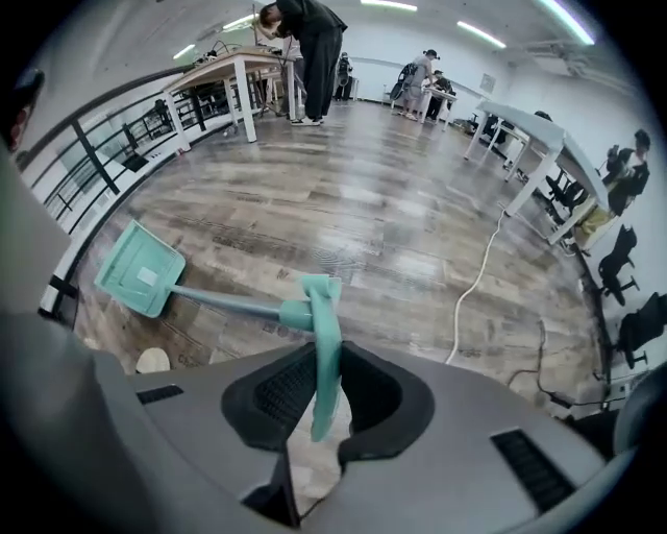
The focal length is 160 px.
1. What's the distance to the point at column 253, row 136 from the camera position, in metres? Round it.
1.03
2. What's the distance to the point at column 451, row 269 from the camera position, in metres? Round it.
0.50
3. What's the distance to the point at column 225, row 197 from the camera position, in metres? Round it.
0.64
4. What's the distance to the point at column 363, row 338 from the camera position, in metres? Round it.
0.38
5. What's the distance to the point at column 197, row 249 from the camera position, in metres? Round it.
0.49
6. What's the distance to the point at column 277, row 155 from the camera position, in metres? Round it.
0.88
